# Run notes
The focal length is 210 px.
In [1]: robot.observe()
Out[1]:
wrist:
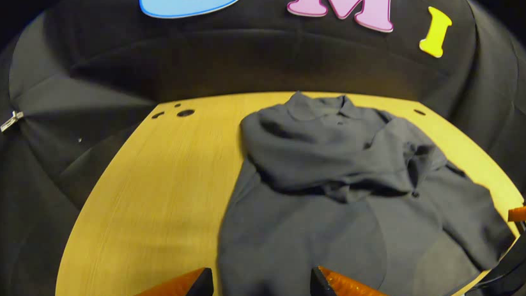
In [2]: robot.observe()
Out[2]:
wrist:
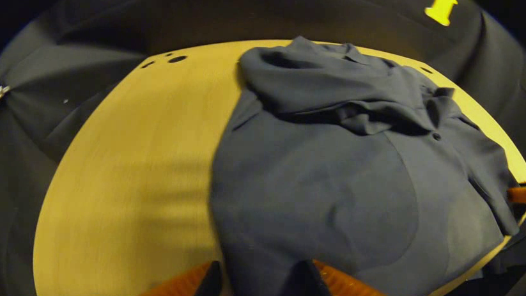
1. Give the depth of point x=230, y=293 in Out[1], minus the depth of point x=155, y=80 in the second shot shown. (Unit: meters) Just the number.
-0.237
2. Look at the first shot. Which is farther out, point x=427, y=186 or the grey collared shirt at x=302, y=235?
point x=427, y=186
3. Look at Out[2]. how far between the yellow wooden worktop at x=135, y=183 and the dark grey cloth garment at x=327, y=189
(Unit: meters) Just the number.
0.193
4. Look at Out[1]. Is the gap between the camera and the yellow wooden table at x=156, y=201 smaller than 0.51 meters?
Yep
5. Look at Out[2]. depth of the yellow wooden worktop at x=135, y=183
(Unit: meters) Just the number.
0.185
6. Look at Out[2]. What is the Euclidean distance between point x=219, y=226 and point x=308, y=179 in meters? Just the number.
0.089
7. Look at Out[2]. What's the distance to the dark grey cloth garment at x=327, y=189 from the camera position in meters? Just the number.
0.168
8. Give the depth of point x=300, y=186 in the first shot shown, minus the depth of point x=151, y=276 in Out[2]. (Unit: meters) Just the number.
0.147
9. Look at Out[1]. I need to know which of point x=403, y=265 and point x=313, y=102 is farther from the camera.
point x=313, y=102
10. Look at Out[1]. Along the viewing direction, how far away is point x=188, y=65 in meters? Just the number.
0.559
